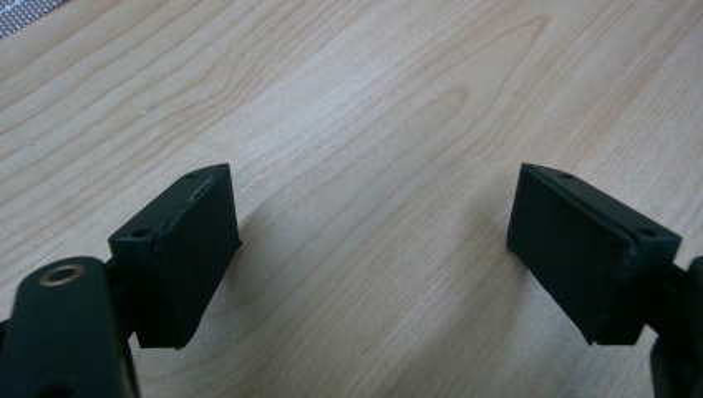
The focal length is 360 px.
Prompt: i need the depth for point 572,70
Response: I'd say 12.8 centimetres.

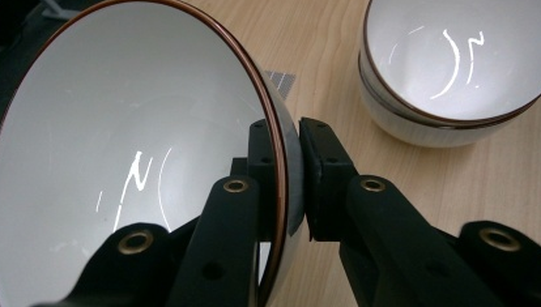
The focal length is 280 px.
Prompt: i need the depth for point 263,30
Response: I'd say 33.1 centimetres.

